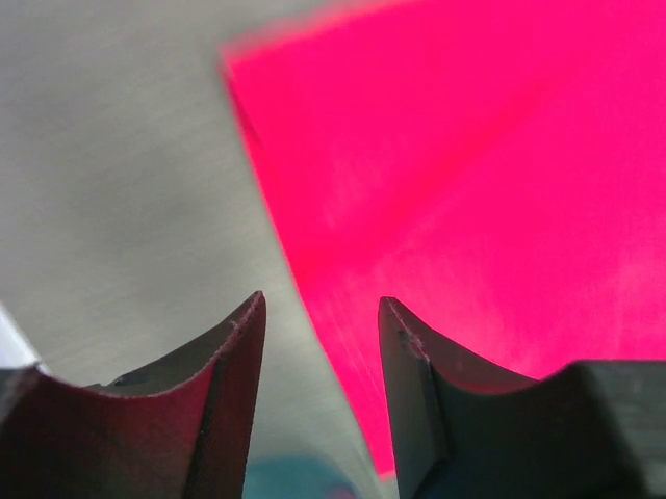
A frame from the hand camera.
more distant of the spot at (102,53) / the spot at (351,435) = The spot at (351,435).
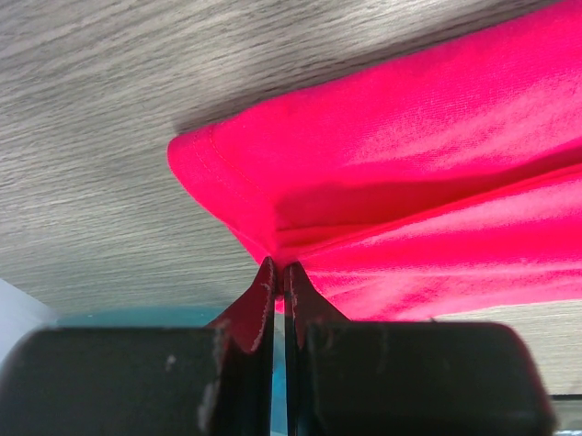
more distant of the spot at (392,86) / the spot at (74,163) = The spot at (74,163).
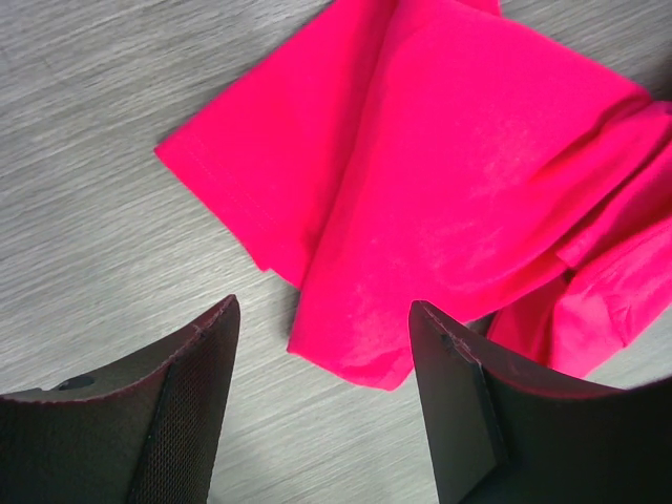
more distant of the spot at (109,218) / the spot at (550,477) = The spot at (109,218).
